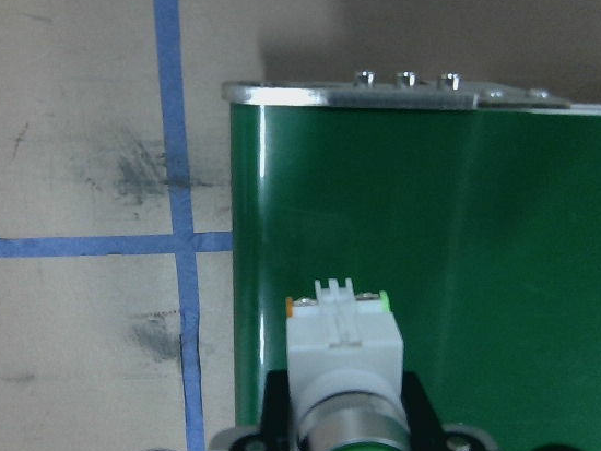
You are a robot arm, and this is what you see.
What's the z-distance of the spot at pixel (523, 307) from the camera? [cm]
19.0 cm
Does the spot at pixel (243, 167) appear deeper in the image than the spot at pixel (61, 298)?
No
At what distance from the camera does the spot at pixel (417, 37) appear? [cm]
22.3 cm
